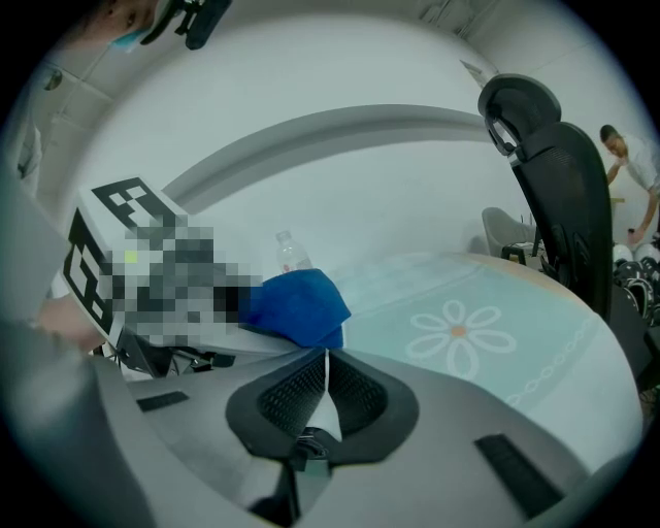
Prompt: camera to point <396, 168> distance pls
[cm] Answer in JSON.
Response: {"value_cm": 74.8}

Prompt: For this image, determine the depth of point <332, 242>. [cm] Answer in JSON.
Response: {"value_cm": 78.9}

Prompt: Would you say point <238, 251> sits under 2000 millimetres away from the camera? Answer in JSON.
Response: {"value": true}

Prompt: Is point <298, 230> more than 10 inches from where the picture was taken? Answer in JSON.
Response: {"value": true}

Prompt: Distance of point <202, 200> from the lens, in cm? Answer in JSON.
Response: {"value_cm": 66.0}

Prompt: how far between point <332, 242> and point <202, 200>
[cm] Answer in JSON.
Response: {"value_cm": 74.7}

